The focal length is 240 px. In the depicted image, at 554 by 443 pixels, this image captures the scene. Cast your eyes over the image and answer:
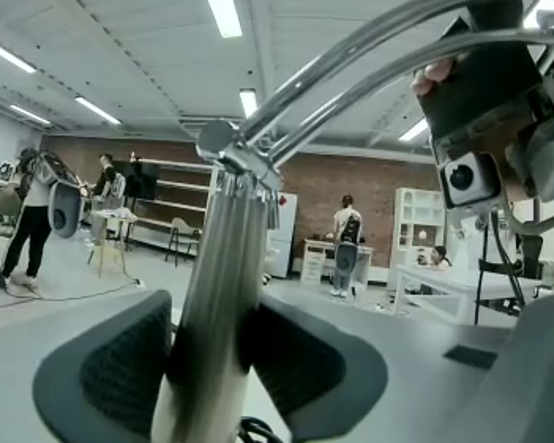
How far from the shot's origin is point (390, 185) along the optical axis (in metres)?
4.920

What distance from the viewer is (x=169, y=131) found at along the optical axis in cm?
425.3

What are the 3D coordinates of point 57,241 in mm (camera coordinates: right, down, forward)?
(-3253, 498, 2687)

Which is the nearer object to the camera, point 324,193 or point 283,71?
point 283,71

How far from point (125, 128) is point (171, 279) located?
3495 millimetres

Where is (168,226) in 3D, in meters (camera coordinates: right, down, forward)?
(-2.010, 0.146, 4.185)

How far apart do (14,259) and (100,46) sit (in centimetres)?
251.6

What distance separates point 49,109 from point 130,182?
280.5 centimetres

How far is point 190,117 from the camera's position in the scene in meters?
4.103

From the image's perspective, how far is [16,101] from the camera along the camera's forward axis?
8.139 feet

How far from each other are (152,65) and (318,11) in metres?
2.273

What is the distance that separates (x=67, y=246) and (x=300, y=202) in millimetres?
4188

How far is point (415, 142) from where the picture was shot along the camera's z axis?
451.4 centimetres

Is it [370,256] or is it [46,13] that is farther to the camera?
[370,256]

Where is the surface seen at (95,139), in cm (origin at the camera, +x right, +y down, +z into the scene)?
(-380.8, -165.7, 385.9)

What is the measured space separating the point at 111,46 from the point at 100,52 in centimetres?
39.4

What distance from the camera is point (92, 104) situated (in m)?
2.939

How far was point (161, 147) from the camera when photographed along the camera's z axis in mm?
4190

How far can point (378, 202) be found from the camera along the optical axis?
16.092 feet

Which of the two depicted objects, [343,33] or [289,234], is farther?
[289,234]

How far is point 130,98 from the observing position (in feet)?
11.172
